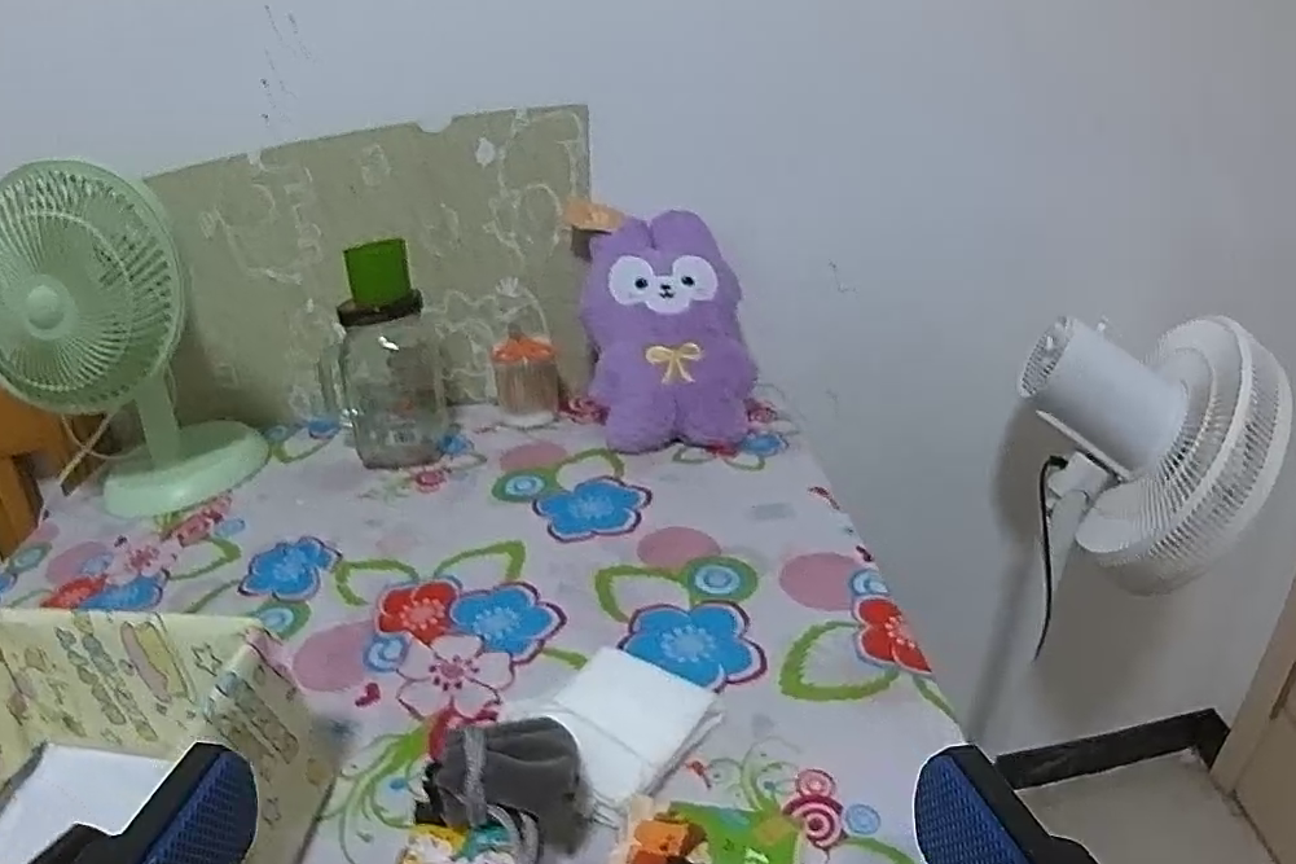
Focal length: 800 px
(1) The purple plush is the target. Which way does the pale yellow fabric box seen at (x=97, y=674) have to move in the image to reach it, right or left?
Solution: right
(2) Considering only the image's vertical axis, to reach the pale yellow fabric box seen at (x=97, y=674), which way does the white standing fan need to move?
Solution: down
(3) Is the folded white cloth seen at (x=636, y=707) to the right of the pale yellow fabric box seen at (x=97, y=674) or to the left of it, in the image?
Solution: right
(4) Is the purple plush under 20 cm wide?
Solution: Yes
(5) vertically in the picture, does the purple plush go down or up to reach the pale yellow fabric box seen at (x=97, y=674)?
Solution: down
(6) What displacement of the pale yellow fabric box seen at (x=97, y=674), in camera-frame left/right, up/down and forward/back, would make it coincide with the grey sock seen at (x=518, y=763)? Report lengths in cm.
Solution: 21.5 right, then 1.5 down, then 5.0 back
(7) I need the image direction: is the purple plush up or down from the folded white cloth seen at (x=636, y=707) in this shot?
Solution: up
